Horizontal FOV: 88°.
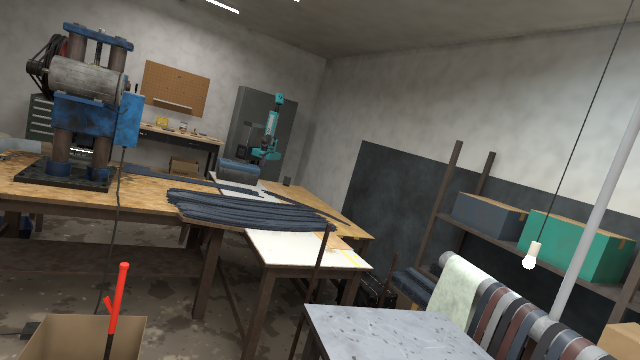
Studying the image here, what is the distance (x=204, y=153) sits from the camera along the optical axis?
5.419 metres

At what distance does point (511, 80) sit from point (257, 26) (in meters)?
3.655

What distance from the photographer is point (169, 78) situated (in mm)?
4901

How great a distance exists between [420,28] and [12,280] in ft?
12.696

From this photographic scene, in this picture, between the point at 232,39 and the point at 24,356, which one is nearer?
the point at 24,356

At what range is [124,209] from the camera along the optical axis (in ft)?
6.191

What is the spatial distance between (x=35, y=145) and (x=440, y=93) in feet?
12.261

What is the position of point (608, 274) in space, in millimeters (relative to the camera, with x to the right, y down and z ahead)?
(1608, 527, 1841)

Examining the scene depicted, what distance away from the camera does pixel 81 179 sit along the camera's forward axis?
6.619 feet

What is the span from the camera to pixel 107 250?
2.300 meters

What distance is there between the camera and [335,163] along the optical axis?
5.069 metres

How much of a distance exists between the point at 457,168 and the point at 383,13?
163.2cm

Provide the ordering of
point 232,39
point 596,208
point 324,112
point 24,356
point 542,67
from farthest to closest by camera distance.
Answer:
point 324,112
point 232,39
point 542,67
point 24,356
point 596,208

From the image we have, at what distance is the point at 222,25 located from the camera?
5046mm

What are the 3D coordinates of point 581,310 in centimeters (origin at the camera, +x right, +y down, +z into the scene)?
(168.2, 83.9, 212.4)

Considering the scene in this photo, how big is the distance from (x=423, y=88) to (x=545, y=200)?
5.919 feet

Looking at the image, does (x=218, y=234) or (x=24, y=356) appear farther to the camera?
(x=218, y=234)

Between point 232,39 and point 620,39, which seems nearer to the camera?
point 620,39

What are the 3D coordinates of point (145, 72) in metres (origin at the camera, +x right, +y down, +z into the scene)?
(-2.510, -1.546, 4.749)

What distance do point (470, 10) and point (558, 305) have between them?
7.403 ft

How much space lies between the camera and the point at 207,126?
17.488ft

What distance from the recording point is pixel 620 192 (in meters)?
2.055

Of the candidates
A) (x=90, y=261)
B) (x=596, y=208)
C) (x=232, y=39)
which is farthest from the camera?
(x=232, y=39)
